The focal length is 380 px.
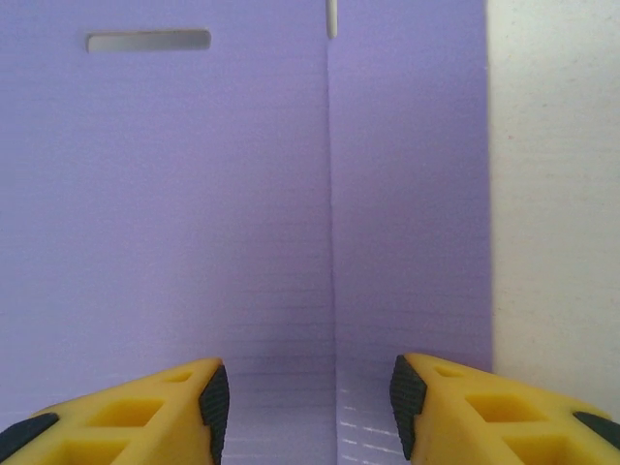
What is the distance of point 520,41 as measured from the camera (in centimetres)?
8.3

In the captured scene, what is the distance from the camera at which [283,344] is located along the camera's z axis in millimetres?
105

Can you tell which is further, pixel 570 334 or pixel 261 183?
pixel 261 183

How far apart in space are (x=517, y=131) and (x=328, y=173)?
0.05 metres

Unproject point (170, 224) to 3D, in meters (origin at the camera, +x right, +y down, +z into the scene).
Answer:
(-0.040, -0.002, 0.108)

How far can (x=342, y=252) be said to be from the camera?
0.10m

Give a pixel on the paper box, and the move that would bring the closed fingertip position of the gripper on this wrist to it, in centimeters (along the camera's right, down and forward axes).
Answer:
[242, 194], offset (-2.1, -4.6, 1.3)

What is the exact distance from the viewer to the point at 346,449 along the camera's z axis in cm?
10.2

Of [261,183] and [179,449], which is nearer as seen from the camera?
[179,449]

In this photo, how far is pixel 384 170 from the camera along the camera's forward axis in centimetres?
9.7

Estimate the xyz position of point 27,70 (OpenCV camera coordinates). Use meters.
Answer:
(-0.082, -0.047, 0.108)

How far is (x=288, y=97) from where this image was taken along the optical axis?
105 mm

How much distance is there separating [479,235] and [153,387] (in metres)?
0.08

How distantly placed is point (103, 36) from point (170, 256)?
6.6cm

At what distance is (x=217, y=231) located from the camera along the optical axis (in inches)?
4.23

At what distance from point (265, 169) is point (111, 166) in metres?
0.04

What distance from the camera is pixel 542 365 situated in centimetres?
8.2

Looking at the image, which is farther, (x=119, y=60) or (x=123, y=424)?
(x=119, y=60)
